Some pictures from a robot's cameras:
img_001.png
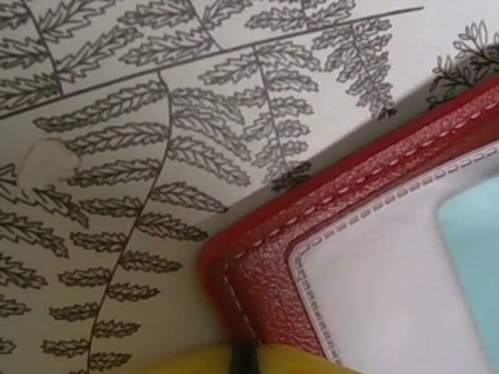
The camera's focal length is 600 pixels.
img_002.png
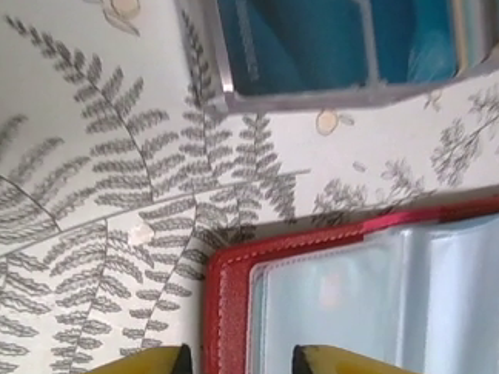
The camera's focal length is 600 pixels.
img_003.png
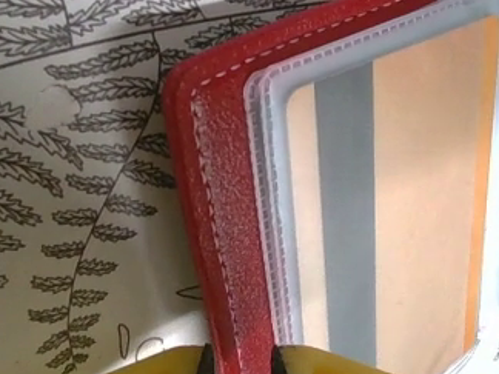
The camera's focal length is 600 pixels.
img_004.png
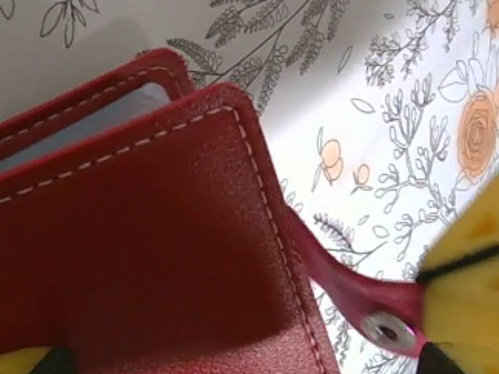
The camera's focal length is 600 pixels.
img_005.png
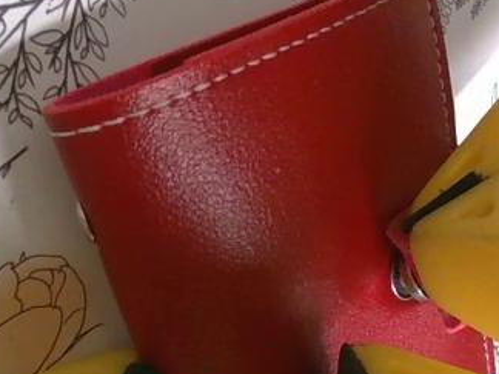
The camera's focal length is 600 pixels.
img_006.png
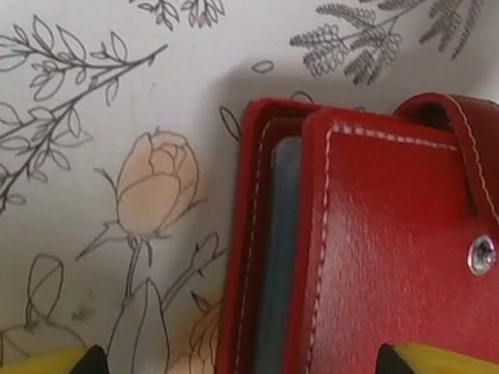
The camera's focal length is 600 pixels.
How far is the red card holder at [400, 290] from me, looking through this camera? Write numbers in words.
twelve centimetres
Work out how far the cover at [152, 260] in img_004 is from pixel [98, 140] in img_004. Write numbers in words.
two centimetres
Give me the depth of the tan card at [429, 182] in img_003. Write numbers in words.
twelve centimetres
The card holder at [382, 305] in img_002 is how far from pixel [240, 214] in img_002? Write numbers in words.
six centimetres
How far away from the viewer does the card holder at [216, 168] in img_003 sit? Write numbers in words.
nine centimetres
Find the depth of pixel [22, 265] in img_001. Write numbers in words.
eight centimetres
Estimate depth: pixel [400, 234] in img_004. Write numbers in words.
twenty-three centimetres
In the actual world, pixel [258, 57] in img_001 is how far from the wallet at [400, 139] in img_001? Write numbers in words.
three centimetres
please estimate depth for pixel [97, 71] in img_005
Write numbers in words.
nine centimetres
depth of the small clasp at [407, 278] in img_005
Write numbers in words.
eleven centimetres
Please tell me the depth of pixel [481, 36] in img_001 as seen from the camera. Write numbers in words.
nine centimetres
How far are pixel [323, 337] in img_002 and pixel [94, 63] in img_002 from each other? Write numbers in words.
eleven centimetres
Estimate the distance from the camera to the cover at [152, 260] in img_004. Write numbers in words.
nine centimetres
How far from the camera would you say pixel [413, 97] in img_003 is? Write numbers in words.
eleven centimetres
